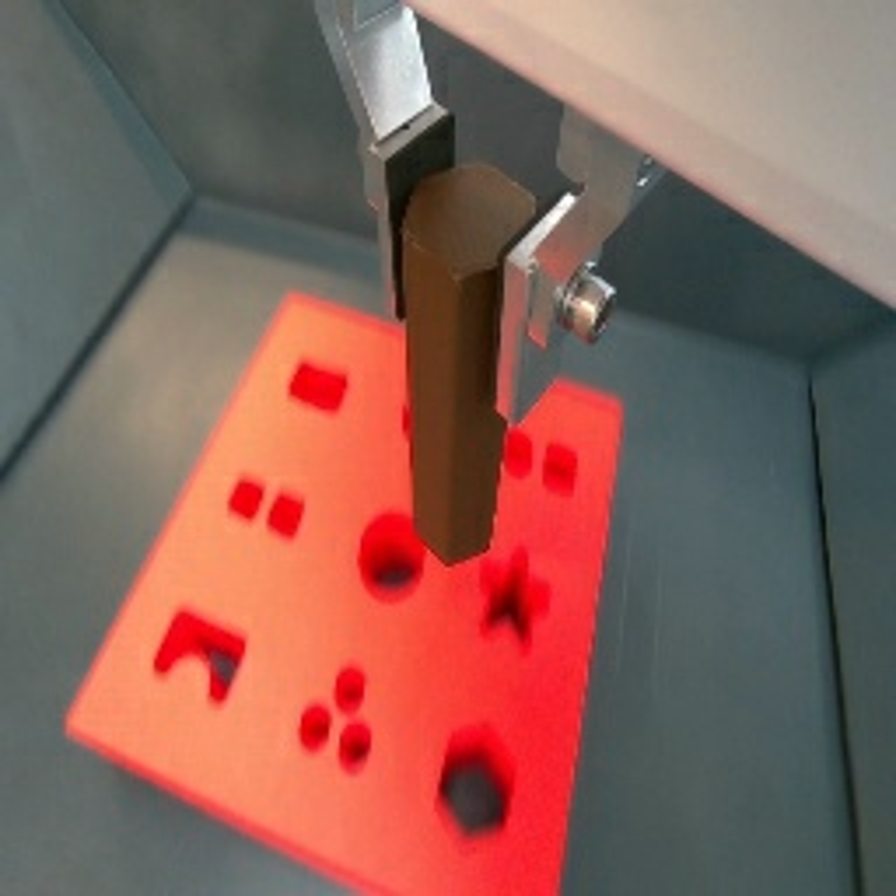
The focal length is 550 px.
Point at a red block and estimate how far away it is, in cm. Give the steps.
Location: (288, 659)
Edges: (161, 537), (586, 677)
Size in the image = sqrt((586 - 161)**2 + (677 - 537)**2) = 447 px
Real size ~ 23.0 cm
Depth = focal length * real size / size in the image = 550 * 23.0 / 447 = 28.3 cm
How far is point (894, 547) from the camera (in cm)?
31.0
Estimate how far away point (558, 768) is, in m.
0.248
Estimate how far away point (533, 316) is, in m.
0.118
